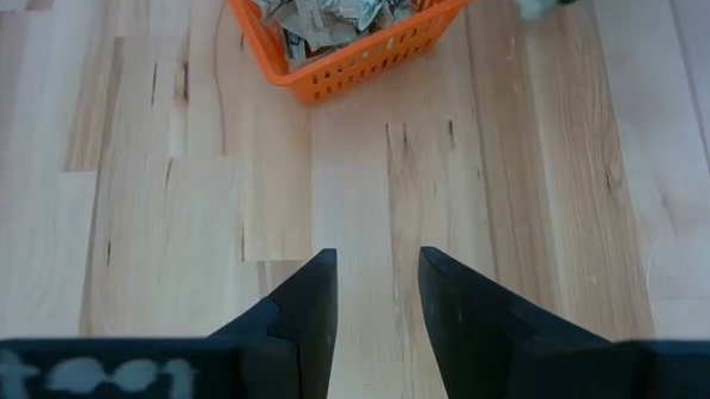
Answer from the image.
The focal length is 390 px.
[request] Camera-to-surface at x=527, y=10 range (centimeters)?
[reply] 23.3 cm
[request] How much distance lies between the surface at x=169, y=242 and the surface at x=378, y=390, point to point (centimeters)?
[reply] 14.1 cm
[request] The surface at x=169, y=242 is how far from the camera (centimeters)?
[reply] 21.9 cm
[request] How far is it from the surface at x=484, y=150 over to the surface at x=393, y=240 (centimeters)?
[reply] 7.3 cm
[request] Given 10 cm, is the surface at x=484, y=150 nearer the camera than that? Reply YES or NO.
[reply] NO
[request] What depth does the camera see the surface at x=681, y=50 at (centimeters)?
[reply] 23.0 cm
